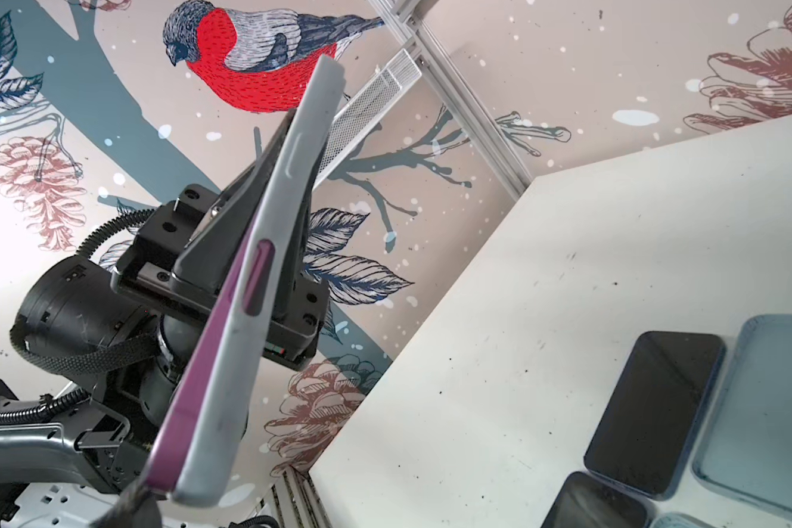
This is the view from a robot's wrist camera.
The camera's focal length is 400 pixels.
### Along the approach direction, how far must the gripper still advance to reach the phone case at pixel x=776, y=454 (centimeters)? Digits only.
13.1

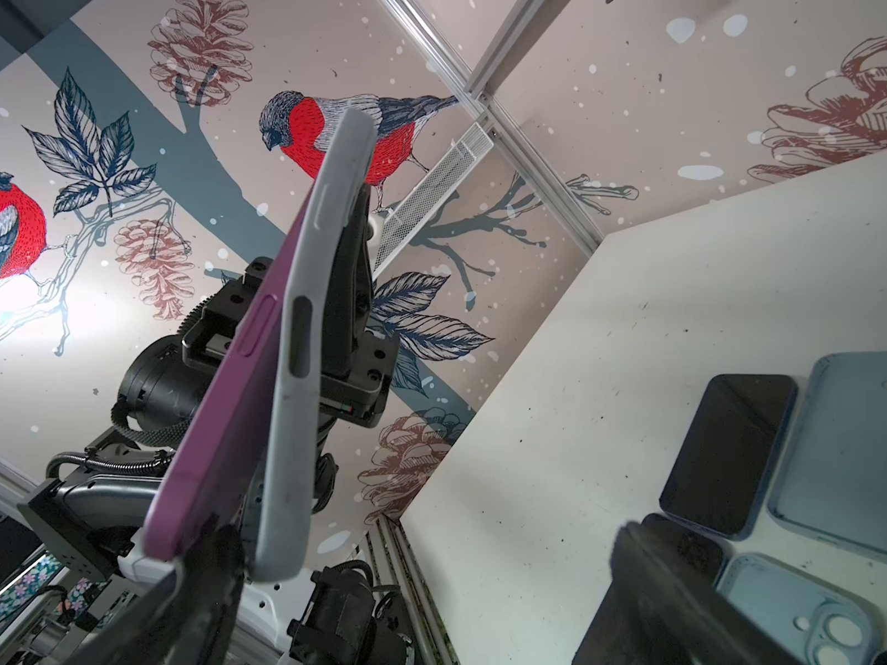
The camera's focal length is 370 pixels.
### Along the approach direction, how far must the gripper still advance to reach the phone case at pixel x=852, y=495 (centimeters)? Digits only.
11.5

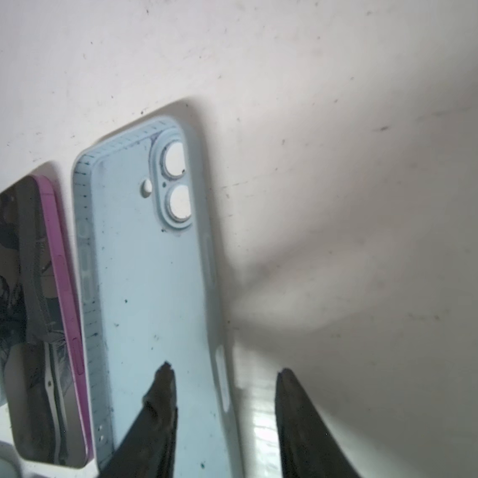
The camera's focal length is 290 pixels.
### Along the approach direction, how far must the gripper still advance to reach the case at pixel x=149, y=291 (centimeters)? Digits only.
4.1

